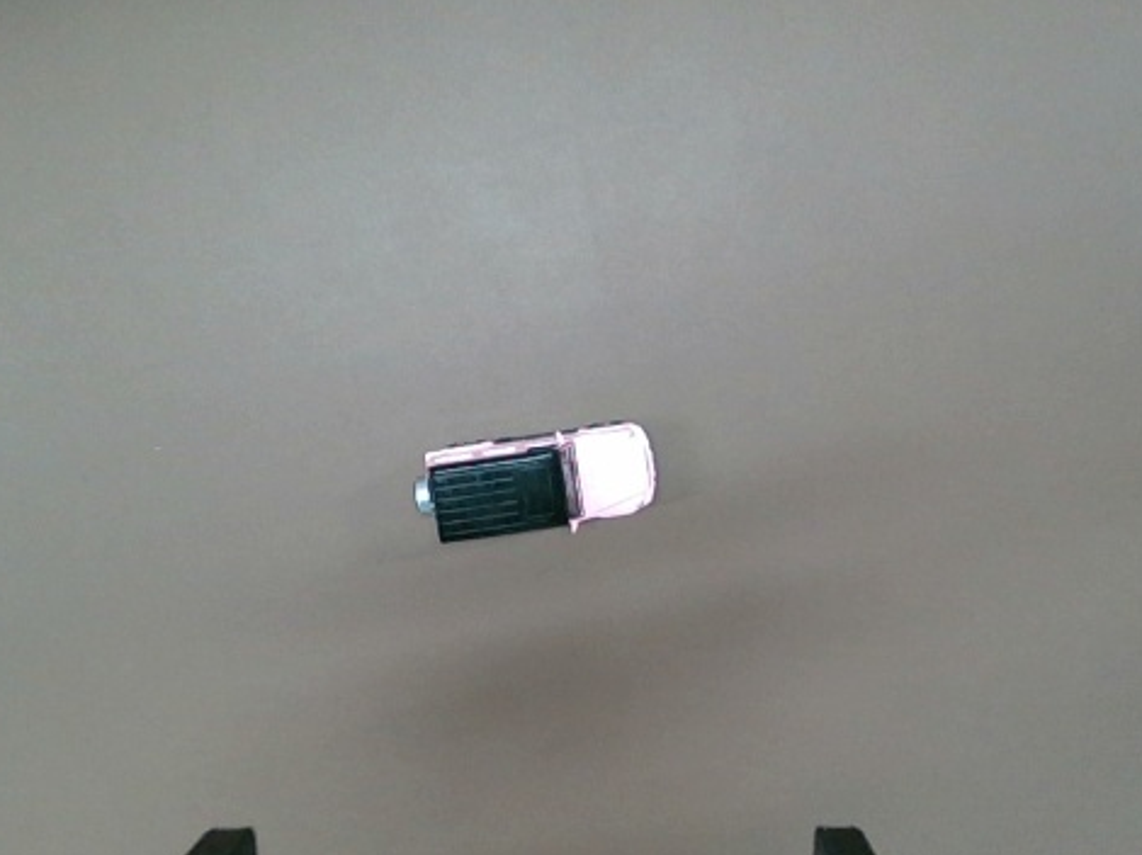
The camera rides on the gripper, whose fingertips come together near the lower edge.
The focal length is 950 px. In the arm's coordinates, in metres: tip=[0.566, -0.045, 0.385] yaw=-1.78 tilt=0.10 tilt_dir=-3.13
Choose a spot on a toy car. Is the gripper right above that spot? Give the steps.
Toy car: at (572, 479)
Where the gripper would land: (564, 488)
Error right in the image ≈ 0.004 m
Error up in the image ≈ 0.002 m
Image right, in the arm's axes = (cos(yaw), sin(yaw)) = (cos(-1.78), sin(-1.78)) = (-0.208, -0.978)
Image up, in the arm's axes = (-sin(yaw), cos(yaw)) = (0.978, -0.208)
Move = error right · image right + error up · image up = 0.004 · (-0.208, -0.978) + 0.002 · (0.978, -0.208) = (0.001, -0.004) m
New position = tip + move = (0.566, -0.045) + (0.001, -0.004) = (0.567, -0.049) m
Distance to move = √(0.001² + (-0.004)²) = 0.004 m
Lined up (within 0.02 m)? 0.004 < 0.02, so yes
